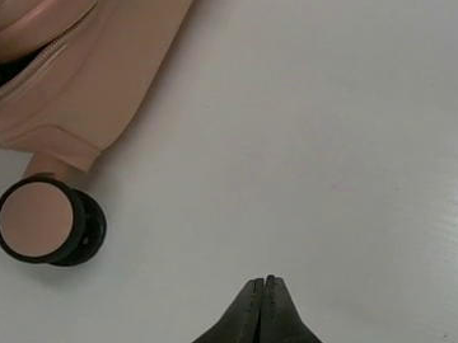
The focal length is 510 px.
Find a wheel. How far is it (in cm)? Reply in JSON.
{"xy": [50, 222], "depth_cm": 30.9}
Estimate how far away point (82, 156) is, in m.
0.340
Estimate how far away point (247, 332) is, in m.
0.102
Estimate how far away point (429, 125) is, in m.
0.303
